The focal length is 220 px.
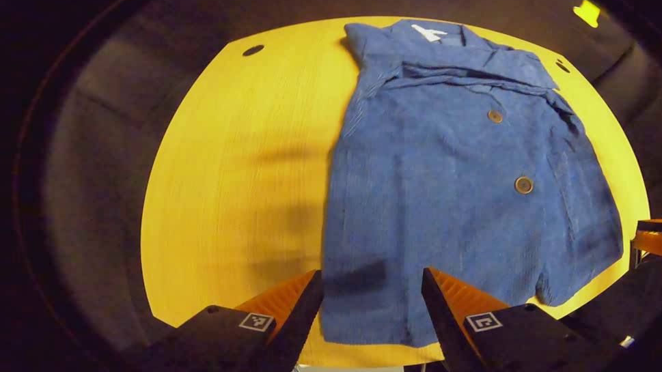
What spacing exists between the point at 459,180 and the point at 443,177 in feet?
0.057

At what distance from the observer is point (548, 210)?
0.467ft

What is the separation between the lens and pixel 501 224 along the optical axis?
15.6cm

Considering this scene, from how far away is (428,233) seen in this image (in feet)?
0.565

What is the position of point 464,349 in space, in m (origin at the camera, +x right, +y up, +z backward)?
(0.047, -0.072, -0.049)

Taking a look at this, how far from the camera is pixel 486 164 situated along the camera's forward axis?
184 millimetres

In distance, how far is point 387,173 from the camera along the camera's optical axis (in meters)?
0.203

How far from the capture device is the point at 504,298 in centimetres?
12.7

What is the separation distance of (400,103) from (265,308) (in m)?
0.261

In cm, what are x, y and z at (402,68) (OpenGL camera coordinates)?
(8.5, 17.9, -24.0)

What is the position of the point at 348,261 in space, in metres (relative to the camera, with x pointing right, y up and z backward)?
(0.014, -0.075, -0.180)

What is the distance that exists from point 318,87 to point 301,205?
0.660 feet

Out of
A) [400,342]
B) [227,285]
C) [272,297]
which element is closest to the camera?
[272,297]

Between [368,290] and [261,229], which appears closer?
[368,290]

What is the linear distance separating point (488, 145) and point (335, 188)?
176 millimetres

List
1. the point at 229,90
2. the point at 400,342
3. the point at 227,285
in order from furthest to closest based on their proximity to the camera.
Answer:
the point at 229,90, the point at 227,285, the point at 400,342

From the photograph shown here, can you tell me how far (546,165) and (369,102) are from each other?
23.5 centimetres

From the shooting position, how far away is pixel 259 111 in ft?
1.018

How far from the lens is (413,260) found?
16.6cm

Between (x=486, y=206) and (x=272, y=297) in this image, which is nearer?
(x=272, y=297)

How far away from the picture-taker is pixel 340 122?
26.5 centimetres

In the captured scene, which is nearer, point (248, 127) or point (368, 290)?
point (368, 290)

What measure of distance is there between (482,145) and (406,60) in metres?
0.164
